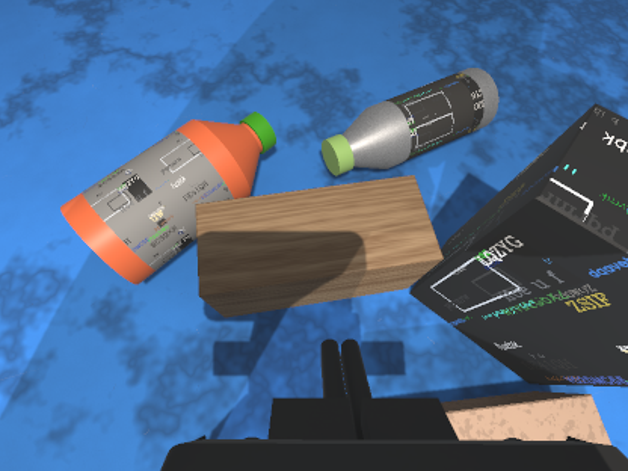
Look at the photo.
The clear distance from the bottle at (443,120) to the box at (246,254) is 37 millimeters.
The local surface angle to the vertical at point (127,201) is 76°.
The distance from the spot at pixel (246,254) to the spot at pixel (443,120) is 188 millimeters.
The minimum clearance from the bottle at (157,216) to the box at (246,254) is 5 millimeters.
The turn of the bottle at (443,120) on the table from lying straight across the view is 27°.
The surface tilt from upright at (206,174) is 51°.
